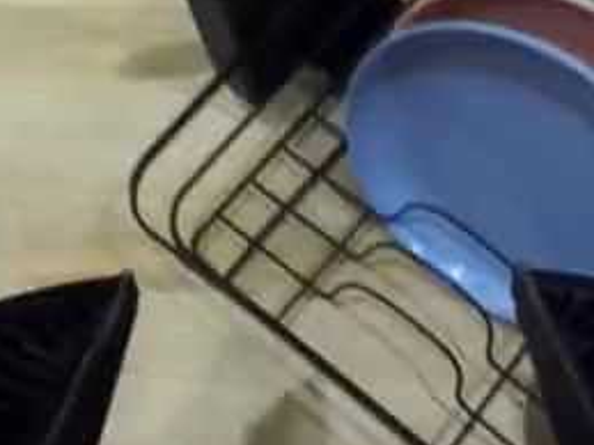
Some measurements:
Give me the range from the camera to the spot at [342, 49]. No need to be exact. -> Approximately 19 inches.
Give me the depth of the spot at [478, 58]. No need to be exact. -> Approximately 15 inches.
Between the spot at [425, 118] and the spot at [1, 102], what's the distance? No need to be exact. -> Approximately 10 inches.
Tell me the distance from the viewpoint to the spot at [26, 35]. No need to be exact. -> Approximately 21 inches.
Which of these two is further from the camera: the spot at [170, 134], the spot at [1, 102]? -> The spot at [1, 102].
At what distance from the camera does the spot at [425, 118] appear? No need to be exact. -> Approximately 16 inches.
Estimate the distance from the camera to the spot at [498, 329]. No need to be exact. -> Approximately 18 inches.
